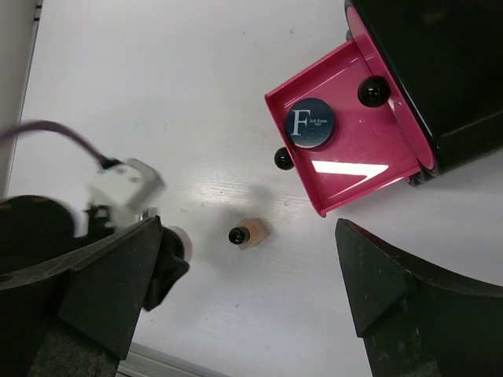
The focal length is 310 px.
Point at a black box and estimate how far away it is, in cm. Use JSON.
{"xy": [449, 71], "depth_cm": 25.3}
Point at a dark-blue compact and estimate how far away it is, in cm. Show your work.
Position in the image: (310, 124)
Endpoints: (305, 99), (315, 147)
Size in pixels = sqrt((315 - 305)**2 + (147 - 99)**2) = 49 px
Physical size ~ 6.2 cm
Depth = focal length * physical size / size in pixels = 310 * 6.2 / 49 = 39.2 cm
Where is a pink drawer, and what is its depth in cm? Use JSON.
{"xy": [369, 158], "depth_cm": 36.9}
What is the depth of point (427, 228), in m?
0.408
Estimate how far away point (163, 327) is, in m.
0.514
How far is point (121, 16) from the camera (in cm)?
59.9
